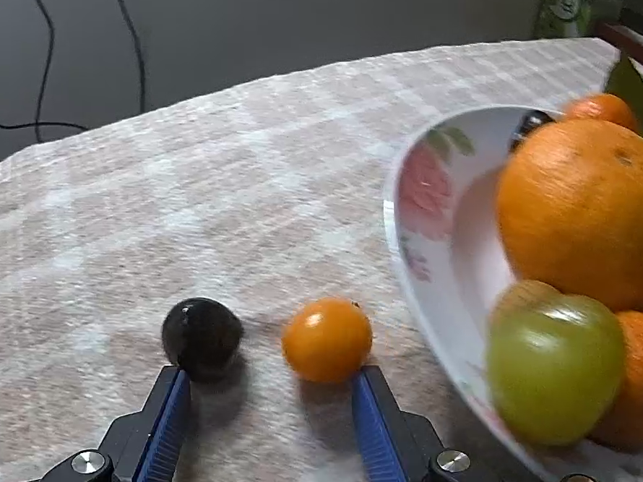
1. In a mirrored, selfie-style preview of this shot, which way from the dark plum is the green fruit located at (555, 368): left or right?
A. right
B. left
B
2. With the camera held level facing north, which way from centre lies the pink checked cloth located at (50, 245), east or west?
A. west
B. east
A
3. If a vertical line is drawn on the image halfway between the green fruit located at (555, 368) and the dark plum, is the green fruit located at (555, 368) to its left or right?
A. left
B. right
B
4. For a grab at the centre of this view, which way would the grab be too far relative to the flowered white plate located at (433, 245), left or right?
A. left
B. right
A
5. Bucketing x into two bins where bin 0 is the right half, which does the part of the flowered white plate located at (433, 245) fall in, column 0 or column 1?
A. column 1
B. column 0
B
